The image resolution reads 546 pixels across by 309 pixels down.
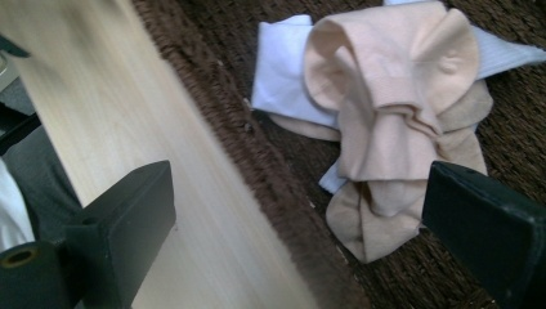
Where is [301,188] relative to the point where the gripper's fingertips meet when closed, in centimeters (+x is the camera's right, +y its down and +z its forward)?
(1.6, 1.9, 11.9)

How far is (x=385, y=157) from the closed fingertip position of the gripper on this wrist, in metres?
0.083

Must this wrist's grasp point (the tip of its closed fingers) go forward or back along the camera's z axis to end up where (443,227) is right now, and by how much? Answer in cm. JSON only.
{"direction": "back", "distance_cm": 2.5}

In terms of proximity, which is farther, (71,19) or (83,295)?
(71,19)

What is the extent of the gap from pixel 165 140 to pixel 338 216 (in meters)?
0.170

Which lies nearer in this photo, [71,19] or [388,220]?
[388,220]

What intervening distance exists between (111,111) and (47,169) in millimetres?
165

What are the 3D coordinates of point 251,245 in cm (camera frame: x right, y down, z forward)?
(-1.7, 7.7, 23.9)

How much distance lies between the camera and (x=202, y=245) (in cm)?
24.7

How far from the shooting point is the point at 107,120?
27.5 centimetres

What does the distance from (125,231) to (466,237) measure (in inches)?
3.55

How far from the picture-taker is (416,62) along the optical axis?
0.177m

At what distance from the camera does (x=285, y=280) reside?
9.12 inches

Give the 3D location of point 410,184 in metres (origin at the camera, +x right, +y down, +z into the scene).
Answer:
(0.093, 0.020, 0.187)

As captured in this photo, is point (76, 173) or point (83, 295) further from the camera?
point (76, 173)

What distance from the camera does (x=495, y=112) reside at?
0.218 meters

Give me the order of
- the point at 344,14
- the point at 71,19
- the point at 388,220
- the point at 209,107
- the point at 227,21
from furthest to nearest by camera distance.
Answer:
the point at 71,19, the point at 227,21, the point at 388,220, the point at 344,14, the point at 209,107

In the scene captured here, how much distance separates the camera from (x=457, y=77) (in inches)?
7.46

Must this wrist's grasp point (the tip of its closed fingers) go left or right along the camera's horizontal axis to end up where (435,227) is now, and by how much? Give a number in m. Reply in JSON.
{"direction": "right", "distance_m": 0.045}

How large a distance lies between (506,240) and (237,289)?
0.214 m

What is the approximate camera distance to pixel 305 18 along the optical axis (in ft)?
0.785

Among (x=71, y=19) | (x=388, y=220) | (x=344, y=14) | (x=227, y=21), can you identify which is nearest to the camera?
(x=344, y=14)

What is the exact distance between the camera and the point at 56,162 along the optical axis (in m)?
0.357

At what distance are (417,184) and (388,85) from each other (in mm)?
75

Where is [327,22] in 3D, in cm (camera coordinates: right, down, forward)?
(3.6, -8.5, 17.8)

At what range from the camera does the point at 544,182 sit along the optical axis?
207mm
